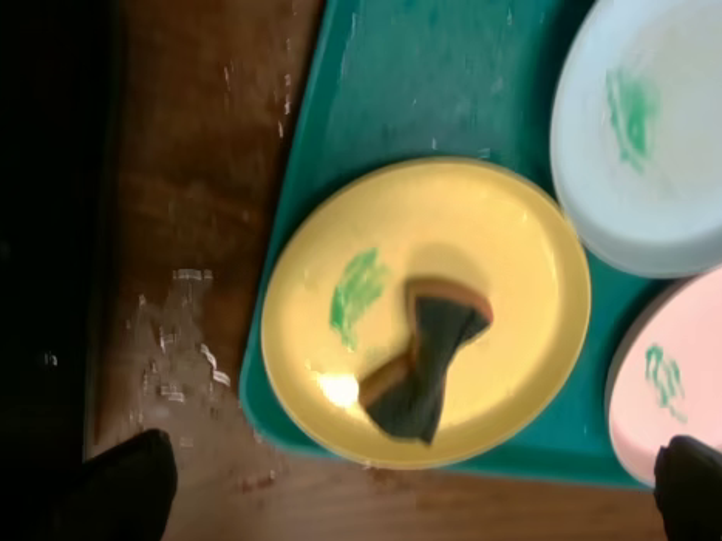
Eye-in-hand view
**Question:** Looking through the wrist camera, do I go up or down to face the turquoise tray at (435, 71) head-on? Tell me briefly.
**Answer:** Direction: up.

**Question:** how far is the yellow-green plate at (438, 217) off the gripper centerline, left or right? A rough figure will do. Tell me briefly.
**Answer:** 1 centimetre to the right, roughly.

